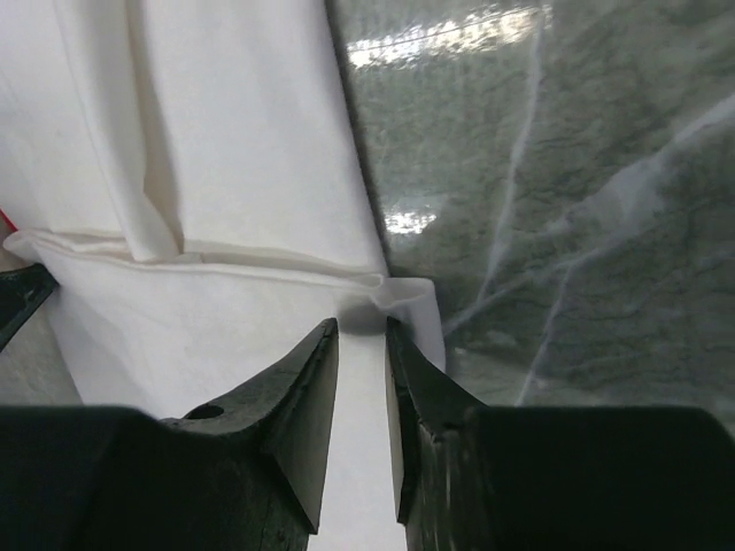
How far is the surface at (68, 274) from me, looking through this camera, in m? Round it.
roughly 0.24m

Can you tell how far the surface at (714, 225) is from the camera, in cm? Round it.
roughly 10cm

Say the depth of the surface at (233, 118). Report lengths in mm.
roughly 141mm

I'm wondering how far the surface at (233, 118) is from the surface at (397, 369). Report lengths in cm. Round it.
roughly 9cm

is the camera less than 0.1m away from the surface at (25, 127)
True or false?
false

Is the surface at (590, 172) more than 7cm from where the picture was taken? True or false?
true

